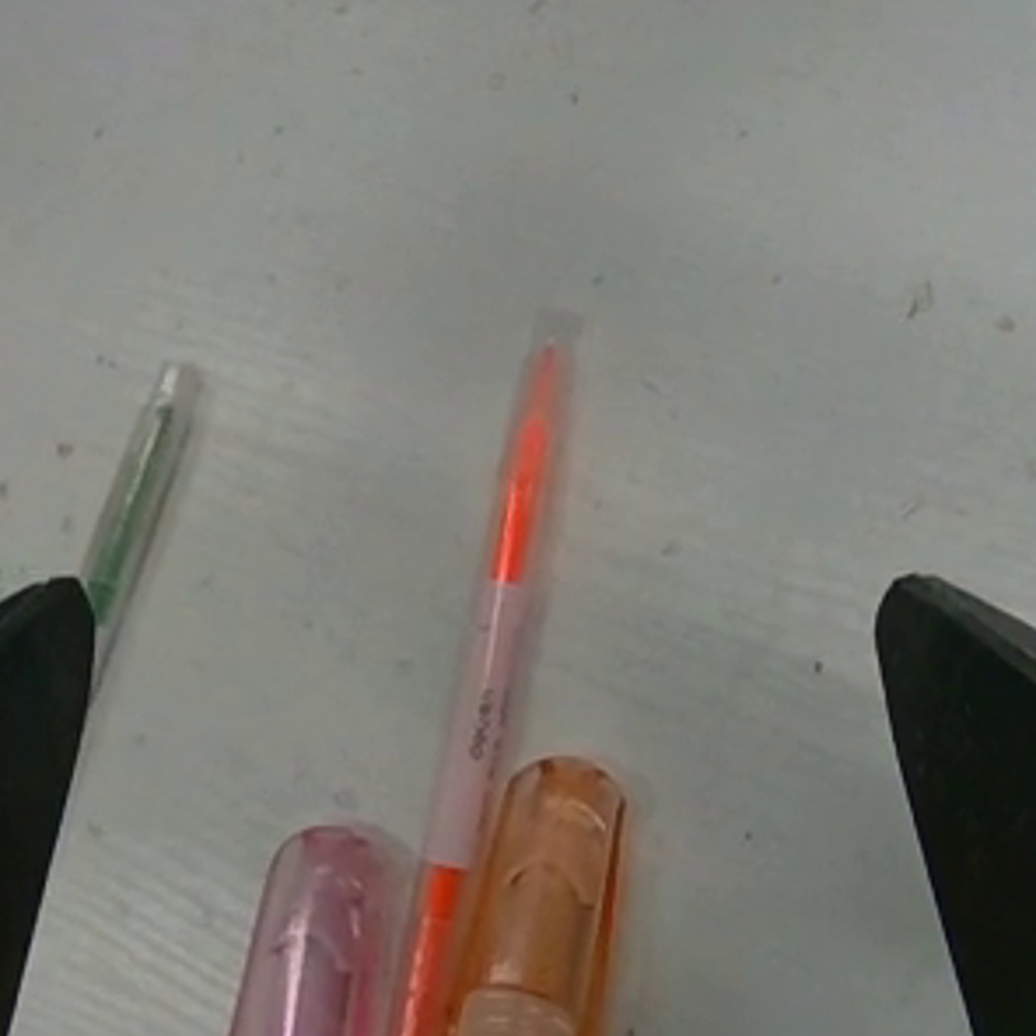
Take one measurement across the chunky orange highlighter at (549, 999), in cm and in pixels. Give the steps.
Real span ≈ 2.3 cm
Opposite edges: (461, 982), (602, 1010)
Span in pixels = √((602 − 461)² + (1010 − 982)²) = 144 px
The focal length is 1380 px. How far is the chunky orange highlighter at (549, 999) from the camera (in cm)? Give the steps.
Distance from the camera = focal length × real span ÷ span in pixels = 1380 × 2.3 ÷ 144 = 22.0 cm
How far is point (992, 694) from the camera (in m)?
0.118
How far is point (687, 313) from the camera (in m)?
0.256
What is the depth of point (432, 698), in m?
0.246
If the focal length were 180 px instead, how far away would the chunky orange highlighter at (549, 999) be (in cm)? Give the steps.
Distance from the camera = focal length × real span ÷ span in pixels = 180 × 2.3 ÷ 144 = 2.9 cm
